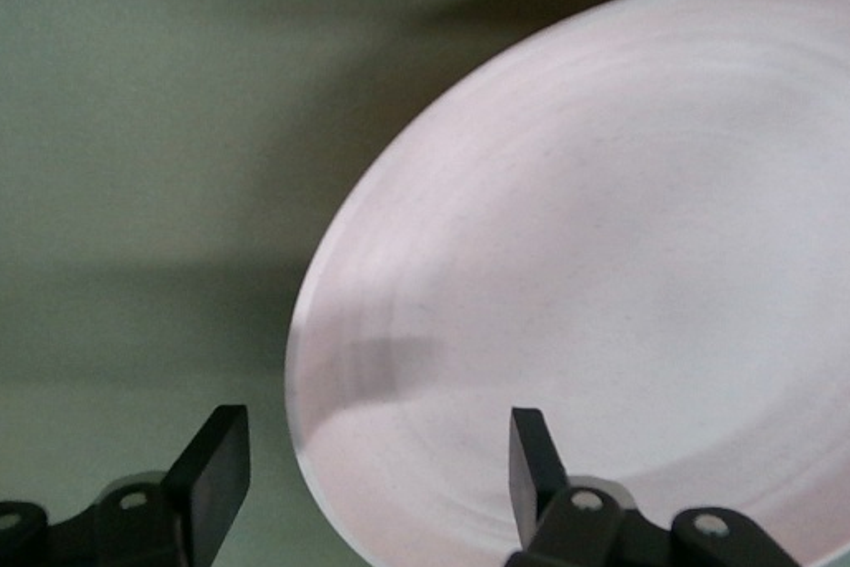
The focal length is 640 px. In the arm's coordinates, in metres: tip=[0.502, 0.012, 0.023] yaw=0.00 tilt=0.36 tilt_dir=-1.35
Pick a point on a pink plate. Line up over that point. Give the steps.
Pink plate: pixel (655, 232)
Going straight down, the gripper lands at: (374, 418)
Offset right in the picture ≈ 0.079 m
Offset up in the picture ≈ 0.048 m
Picture right, in the arm's axes = (cos(yaw), sin(yaw)) = (cos(0.00), sin(0.00)) = (1.000, 0.000)
Picture up, in the arm's axes = (-sin(yaw), cos(yaw)) = (0.000, 1.000)
Move = offset right * picture right + offset up * picture up = 0.079 * (1.000, 0.000) + 0.048 * (0.000, 1.000) = (0.079, 0.048) m
New position = tip + move = (0.502, 0.012) + (0.079, 0.048) = (0.581, 0.060) m
Distance to move = sqrt(0.079^2 + 0.048^2) = 0.092 m
Lined up to begin with (within 0.02 m)? 0.092 >= 0.02, so no
